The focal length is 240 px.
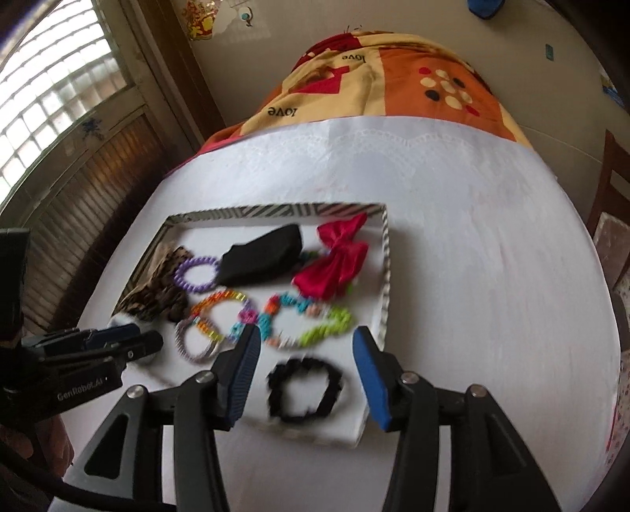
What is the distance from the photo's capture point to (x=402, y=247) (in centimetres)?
24.9

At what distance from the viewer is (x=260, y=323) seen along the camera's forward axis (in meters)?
0.231

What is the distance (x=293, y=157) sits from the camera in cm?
33.0

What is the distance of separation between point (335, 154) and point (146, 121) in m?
0.578

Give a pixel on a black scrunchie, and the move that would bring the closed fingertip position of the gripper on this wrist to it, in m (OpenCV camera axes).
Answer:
(303, 410), offset (-0.002, 0.081, 0.047)

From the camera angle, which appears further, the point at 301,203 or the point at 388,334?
the point at 301,203

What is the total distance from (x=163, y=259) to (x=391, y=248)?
29.5 cm

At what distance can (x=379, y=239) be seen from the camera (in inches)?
10.15

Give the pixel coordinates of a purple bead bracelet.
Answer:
(185, 282)

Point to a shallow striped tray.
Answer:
[385, 276]

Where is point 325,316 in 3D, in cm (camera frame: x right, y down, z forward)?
(1.9, 4.4, 22.0)

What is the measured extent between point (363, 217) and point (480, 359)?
0.606 ft

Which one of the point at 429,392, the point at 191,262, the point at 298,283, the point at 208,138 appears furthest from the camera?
the point at 208,138

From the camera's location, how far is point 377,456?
142 millimetres

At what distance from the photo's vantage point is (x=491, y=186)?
23.5 cm

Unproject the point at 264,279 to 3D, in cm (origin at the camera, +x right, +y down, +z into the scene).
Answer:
(-4.3, 1.1, 25.2)

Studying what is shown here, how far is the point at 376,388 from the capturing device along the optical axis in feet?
0.254

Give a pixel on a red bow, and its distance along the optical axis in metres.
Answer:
[335, 264], 0.218 metres

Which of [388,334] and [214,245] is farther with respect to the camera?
[214,245]

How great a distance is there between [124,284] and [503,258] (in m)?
0.558

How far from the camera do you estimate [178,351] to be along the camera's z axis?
237mm
